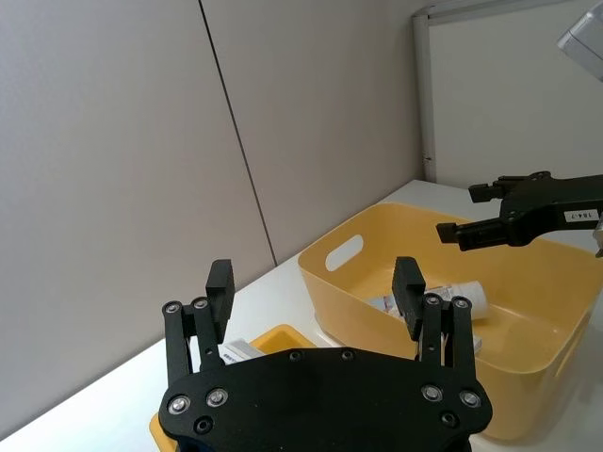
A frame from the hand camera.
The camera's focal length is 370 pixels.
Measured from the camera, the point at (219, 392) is 11 cm away.
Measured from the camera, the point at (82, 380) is 51 cm away.
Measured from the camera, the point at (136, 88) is 46 cm away.
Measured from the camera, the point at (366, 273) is 60 cm away.
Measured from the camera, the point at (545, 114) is 64 cm away.
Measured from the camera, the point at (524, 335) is 46 cm away.
